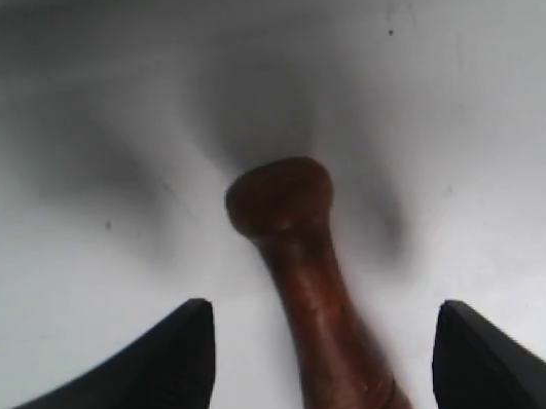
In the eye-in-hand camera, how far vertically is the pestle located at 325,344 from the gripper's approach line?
up: 0.2 cm
